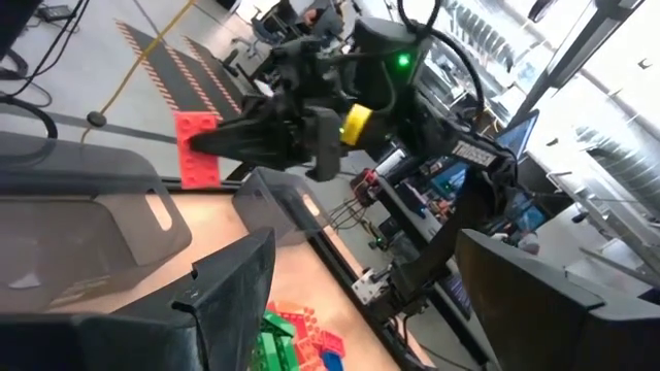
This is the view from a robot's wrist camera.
Which way and how far, horizontally and vertically, to line the fingers up with the green block at (x=283, y=340)? (Unit: millimeters) No need to be exact. Say it as you would aloud.
seventy-eight millimetres left, two hundred ninety-one millimetres down
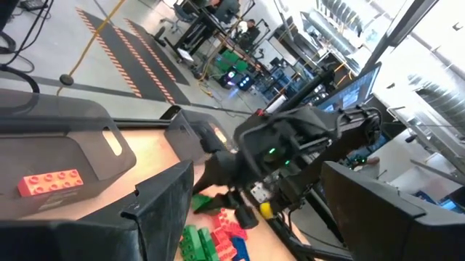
Which way and how far, horizontally and vertically, to line the fingers up with the green studded plastic brick at (x=191, y=242)? (Unit: millimeters) No need to be exact. Say it as you would aloud.
eighty-six millimetres left, two hundred sixty-six millimetres down
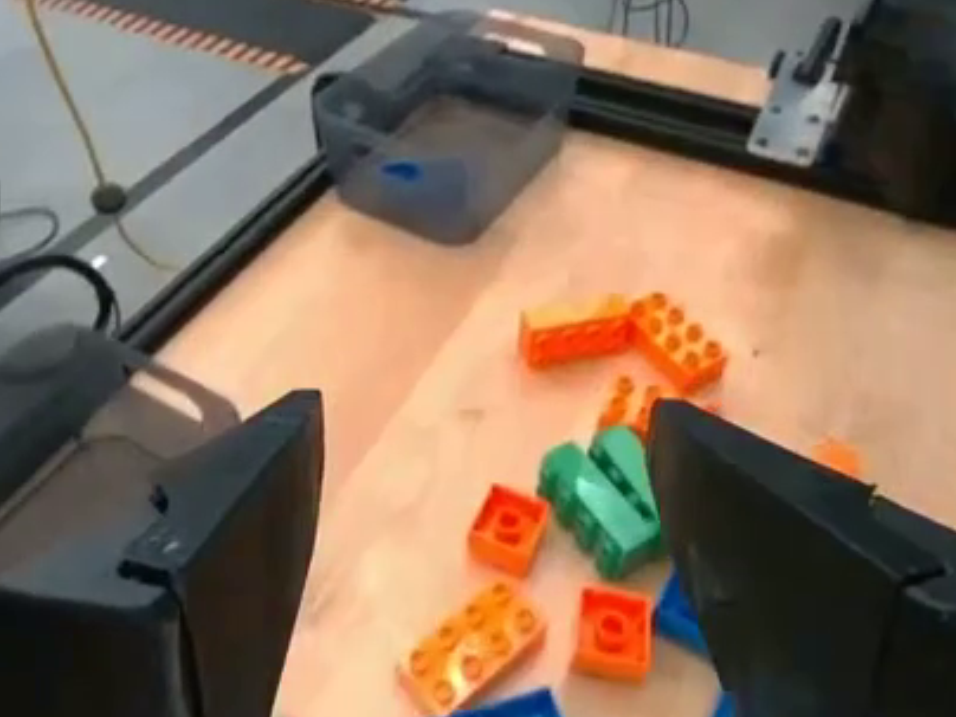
Which way and how far, horizontally and vertically, to line the fingers up with the orange brick at (x=491, y=635)? (Unit: millimeters) No need to be exact. Say it as you would aloud.
twenty-one millimetres right, one hundred ninety-nine millimetres down
